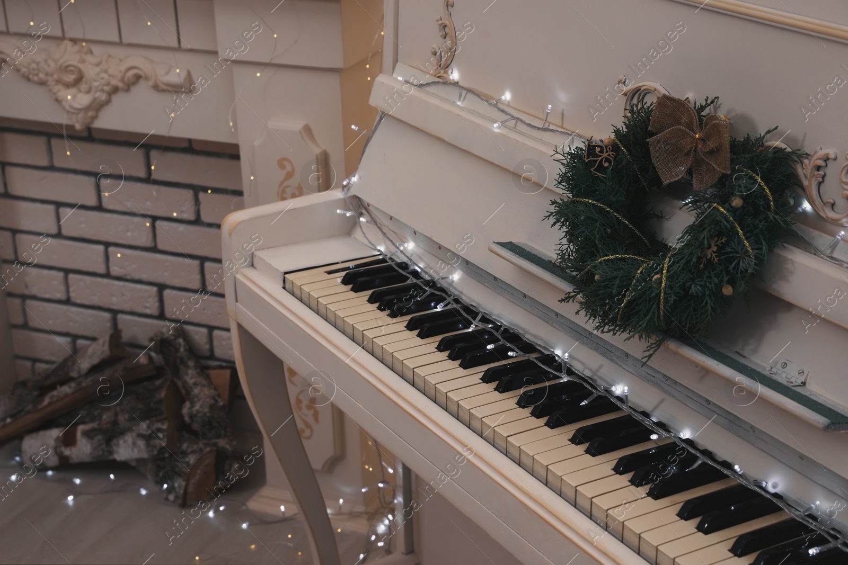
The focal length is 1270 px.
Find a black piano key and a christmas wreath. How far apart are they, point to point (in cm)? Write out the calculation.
Black piano key: pixel (715, 501), depth ≈ 130.1 cm
Christmas wreath: pixel (626, 220), depth ≈ 142.6 cm
Difference across the image ≈ 30.3 cm
Depth difference = 142.6 - 130.1 = 12.5 cm
Straight-line distance = √(difference across the image² + depth difference²) = √(30.3² + 12.5²) = 32.8 cm
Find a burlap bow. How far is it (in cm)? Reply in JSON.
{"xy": [688, 143], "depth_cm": 134.8}
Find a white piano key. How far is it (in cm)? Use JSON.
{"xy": [654, 505], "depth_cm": 130.3}
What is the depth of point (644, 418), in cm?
141.1
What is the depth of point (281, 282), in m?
1.83
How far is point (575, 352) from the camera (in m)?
1.53
